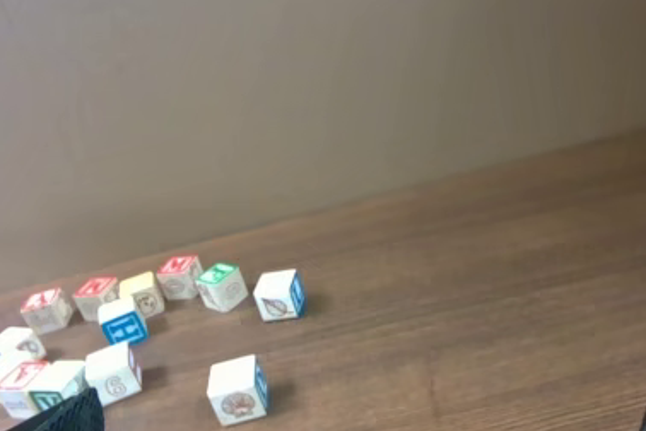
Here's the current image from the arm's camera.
- Tell me if the pale cream cube at (236, 392) is wider than 4.7 cm.
= No.
- What's the depth to the pale cream cube at (236, 392) (centimetres)? Roughly is fine. Leave out the unit.
= 35
